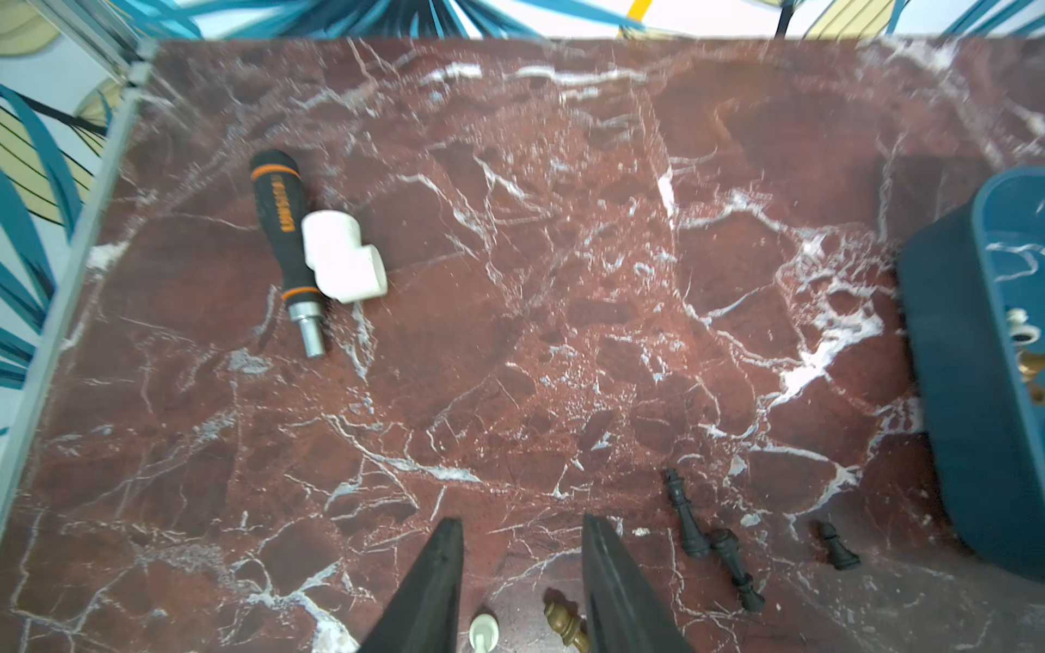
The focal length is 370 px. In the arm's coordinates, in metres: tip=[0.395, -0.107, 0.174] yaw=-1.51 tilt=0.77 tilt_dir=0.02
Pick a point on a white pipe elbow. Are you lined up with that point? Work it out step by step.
White pipe elbow: pixel (341, 254)
Spot straight below the gripper: (511, 479)
Offset right in the picture ≈ -0.119 m
Offset up in the picture ≈ 0.138 m
Picture right, in the arm's axes = (cos(yaw), sin(yaw)) = (cos(-1.51), sin(-1.51)) = (0.061, -0.998)
Picture up, in the arm's axes = (-sin(yaw), cos(yaw)) = (0.998, 0.061)
Move = offset right × picture right + offset up × picture up = -0.119 × (0.061, -0.998) + 0.138 × (0.998, 0.061) = (0.130, 0.127) m
New position = tip + move = (0.395, -0.107) + (0.130, 0.127) = (0.525, 0.020) m
Length of the move = √(0.130² + 0.127²) = 0.182 m
Lined up (within 0.02 m)? 0.182 ≥ 0.02, so no
